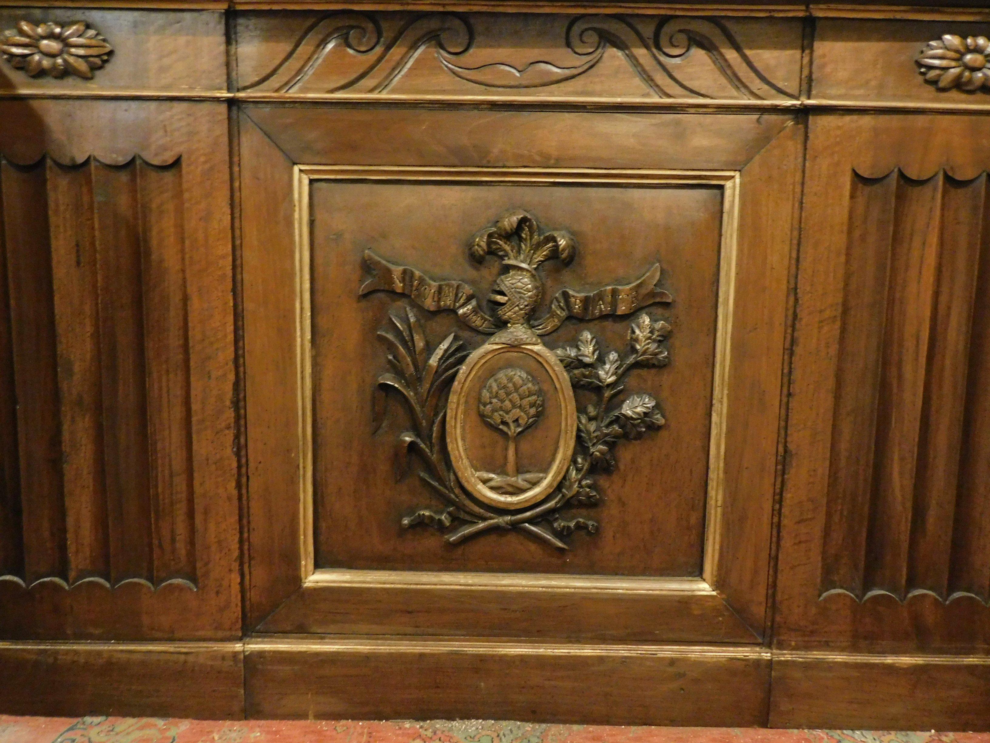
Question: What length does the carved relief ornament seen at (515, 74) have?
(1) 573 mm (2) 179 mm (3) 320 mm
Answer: 1

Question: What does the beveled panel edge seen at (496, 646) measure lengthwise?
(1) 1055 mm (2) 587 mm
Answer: 2

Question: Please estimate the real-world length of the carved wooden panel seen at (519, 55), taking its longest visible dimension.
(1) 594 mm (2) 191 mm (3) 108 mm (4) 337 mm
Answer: 1

